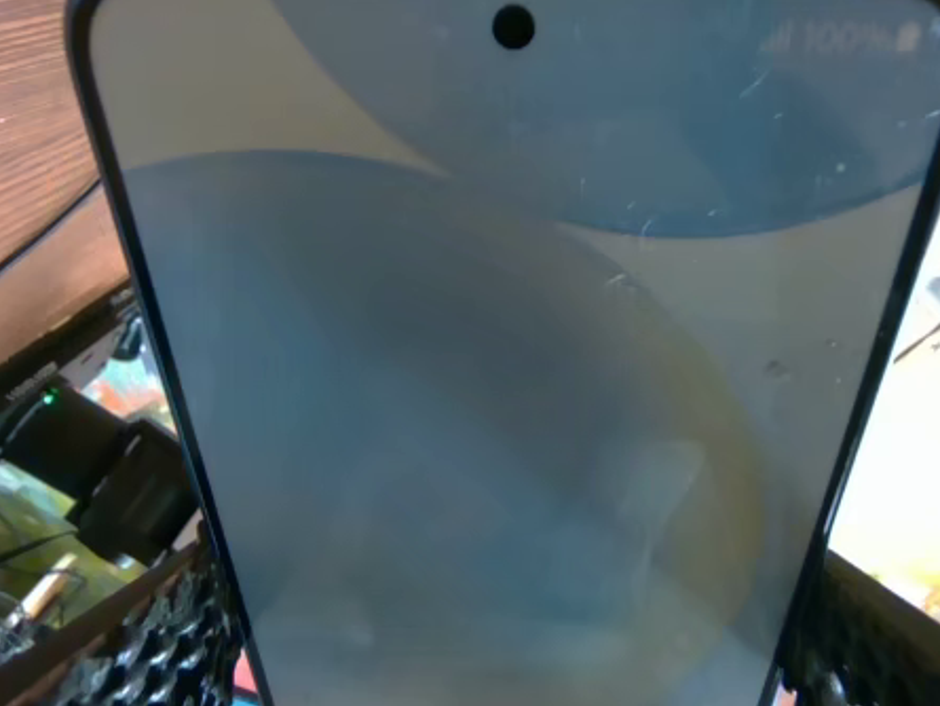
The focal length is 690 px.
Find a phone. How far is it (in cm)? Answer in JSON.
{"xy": [527, 191], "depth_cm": 6.6}
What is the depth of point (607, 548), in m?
0.09
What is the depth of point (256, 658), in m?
0.10
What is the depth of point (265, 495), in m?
0.09
